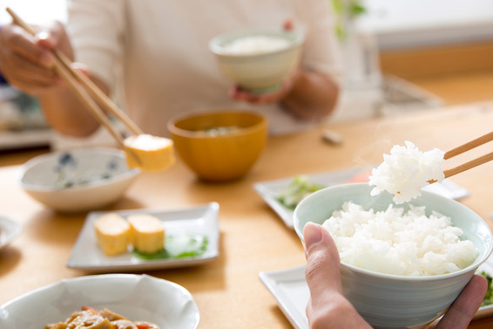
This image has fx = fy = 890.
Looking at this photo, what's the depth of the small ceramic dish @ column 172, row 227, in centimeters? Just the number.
82.0
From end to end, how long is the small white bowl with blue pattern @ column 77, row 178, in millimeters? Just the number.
122
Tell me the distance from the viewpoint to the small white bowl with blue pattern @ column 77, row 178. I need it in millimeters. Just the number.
907
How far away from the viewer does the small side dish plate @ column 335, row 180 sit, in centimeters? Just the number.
91.7
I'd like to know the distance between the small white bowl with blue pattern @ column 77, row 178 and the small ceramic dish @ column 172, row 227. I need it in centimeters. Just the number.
14.7
